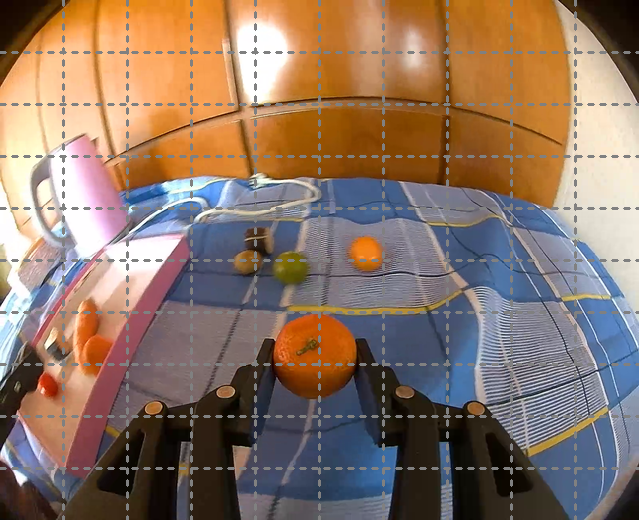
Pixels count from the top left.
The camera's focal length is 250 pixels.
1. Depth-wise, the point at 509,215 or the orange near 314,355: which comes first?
Going with the orange near 314,355.
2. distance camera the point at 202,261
28.1 cm from the camera.
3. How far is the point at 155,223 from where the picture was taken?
The depth is 38.3 cm.
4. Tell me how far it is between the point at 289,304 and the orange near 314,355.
Approximately 13.0 cm.
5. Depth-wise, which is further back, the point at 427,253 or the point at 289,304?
The point at 427,253.
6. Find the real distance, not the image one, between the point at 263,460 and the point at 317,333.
Around 9.5 cm, point to point.
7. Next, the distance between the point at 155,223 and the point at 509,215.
The distance is about 64.3 cm.
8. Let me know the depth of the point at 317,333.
Maybe 10.1 cm.
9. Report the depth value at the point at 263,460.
Maybe 11.7 cm.
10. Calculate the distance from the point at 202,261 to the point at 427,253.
The distance is about 27.0 cm.
